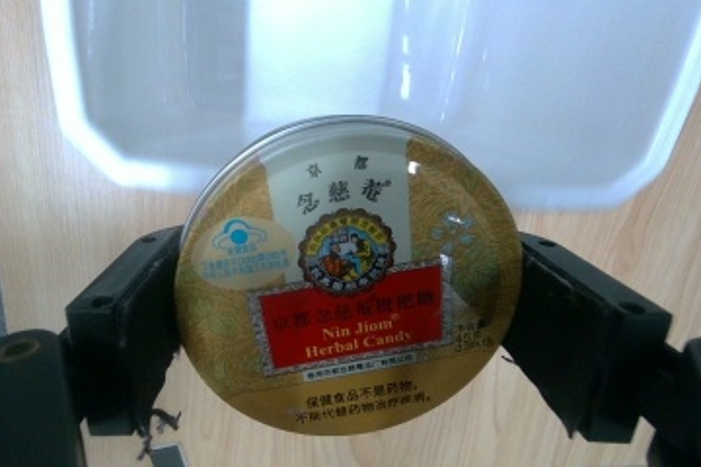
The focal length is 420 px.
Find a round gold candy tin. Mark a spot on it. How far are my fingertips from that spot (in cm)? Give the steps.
Where the fingertips would meet: pixel (330, 257), depth ≈ 11.2 cm
Round gold candy tin: pixel (347, 283), depth ≈ 8.0 cm
Ahead = object depth - fingertip depth = 8.0 - 11.2 = -3.2 cm
Right of the fingertips ≈ 0.1 cm
Down from the fingertips ≈ 0.3 cm
Straight-line distance = sqrt(ahead^2 + right^2 + down^2) = sqrt((-3.2)^2 + 0.1^2 + 0.3^2) = 3.2 cm
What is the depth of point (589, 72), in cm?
24.7
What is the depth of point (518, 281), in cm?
8.5
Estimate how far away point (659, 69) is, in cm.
25.1
